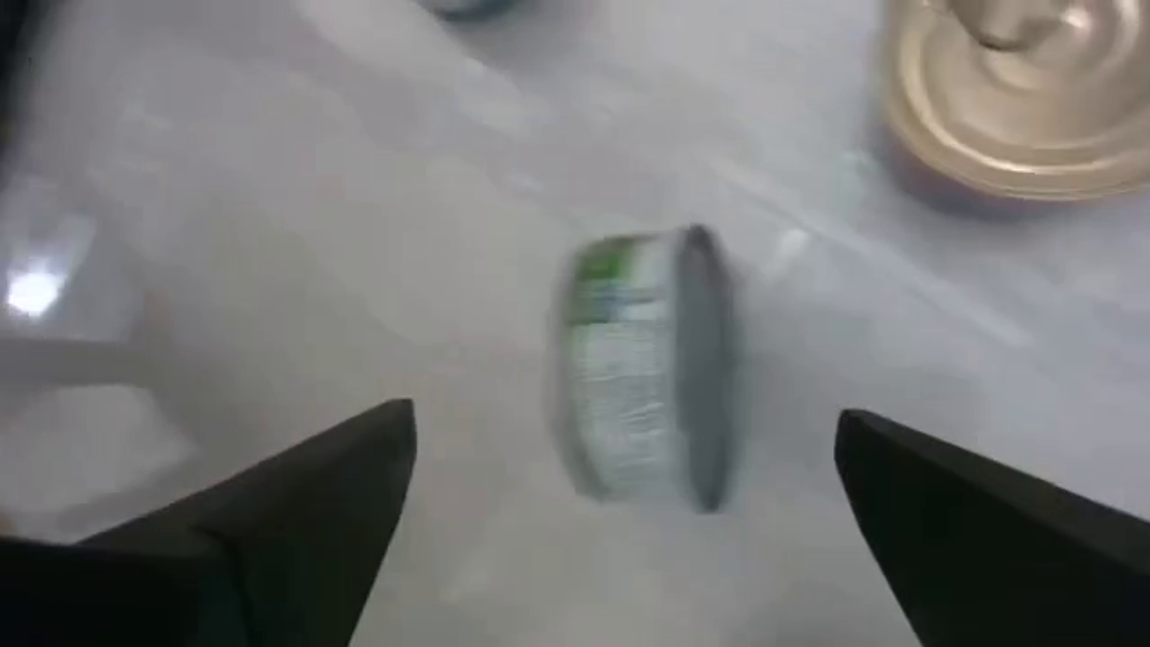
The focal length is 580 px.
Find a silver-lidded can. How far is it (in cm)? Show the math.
Pixel: (644, 392)
Edges: (645, 236), (645, 496)
Size in pixels = 496 − 236 = 260 px
Real size ≈ 7.1 cm
Depth = focal length × real size / size in pixels = 580 × 7.1 / 260 = 15.8 cm
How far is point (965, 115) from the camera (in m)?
0.153
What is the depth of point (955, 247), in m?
0.189
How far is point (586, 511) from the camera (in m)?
0.233
